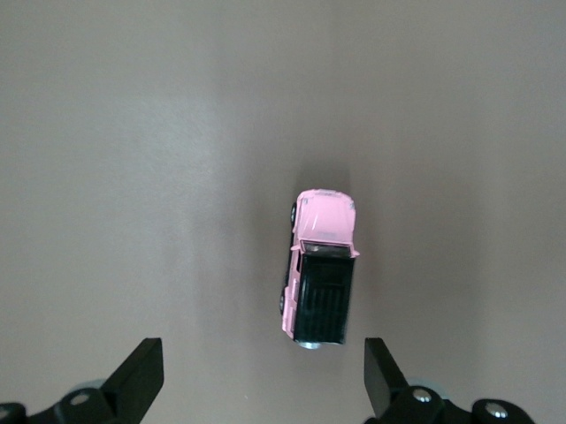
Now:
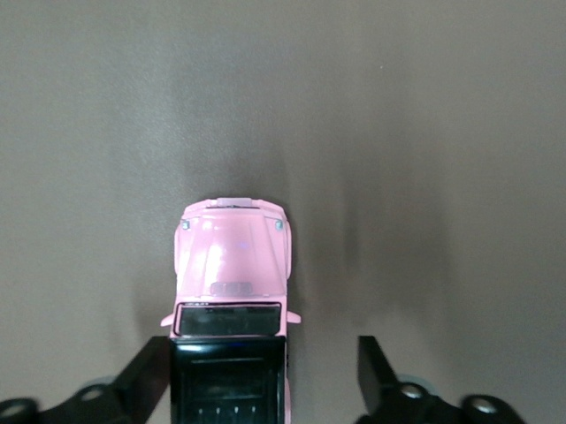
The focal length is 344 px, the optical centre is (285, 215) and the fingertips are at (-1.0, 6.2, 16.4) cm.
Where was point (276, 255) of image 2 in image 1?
[348, 222]
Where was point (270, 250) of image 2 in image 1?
[346, 219]
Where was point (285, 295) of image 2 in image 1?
[351, 241]
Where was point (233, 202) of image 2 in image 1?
[327, 193]
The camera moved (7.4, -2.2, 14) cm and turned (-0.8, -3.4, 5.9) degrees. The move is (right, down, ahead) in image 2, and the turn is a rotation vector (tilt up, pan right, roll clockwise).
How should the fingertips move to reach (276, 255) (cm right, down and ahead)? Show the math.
Match in image 1: (348, 222)
Lens distortion: small
Corrected for the turn = (348, 222) rotated by (0.8, 3.4, -5.9) degrees = (369, 210)
Parallax in x = 369 - 276 = 93 px
Pixels from centre = 369 - 285 = 84 px
Depth = (focal length · move right - pixels from centre · move ahead) / parallax = (344 · 7.4 - 84 · 14) / 93 = (2545.6 - 1176) / 93 = 1369.6 / 93 = 14.7 cm
Right of the camera = (x - centre x) · depth / focal length = (276 - 285) · 14.7 / 344 = -0.4 cm
Down from the camera = (y - centre y) · depth / focal length = (255 - 215) · 14.7 / 344 = 1.7 cm
From the fingertips = (right, down, depth) - fingertips = (-0.4, 1.7, 14.7) - (-1.0, 6.2, 16.4) = (0.6, -4.5, -1.7) cm
Between the fingers? no
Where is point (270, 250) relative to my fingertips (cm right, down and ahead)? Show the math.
Match in image 1: (346, 219)
Lens distortion: small
Corrected for the turn = (346, 219) rotated by (0.8, 3.4, -5.9) degrees = (367, 207)
Parallax in x = 367 - 270 = 97 px
Pixels from centre = 367 - 285 = 82 px
Depth = (focal length · move right - pixels from centre · move ahead) / parallax = (344 · 7.4 - 82 · 14) / 97 = (2545.6 - 1148) / 97 = 1397.6 / 97 = 14.4 cm
Right of the camera = (x - centre x) · depth / focal length = (270 - 285) · 14.4 / 344 = -0.6 cm
Down from the camera = (y - centre y) · depth / focal length = (250 - 215) · 14.4 / 344 = 1.5 cm
From the fingertips = (right, down, depth) - fingertips = (-0.6, 1.5, 14.4) - (-1.0, 6.2, 16.4) = (0.4, -4.7, -2.0) cm
Between the fingers? no
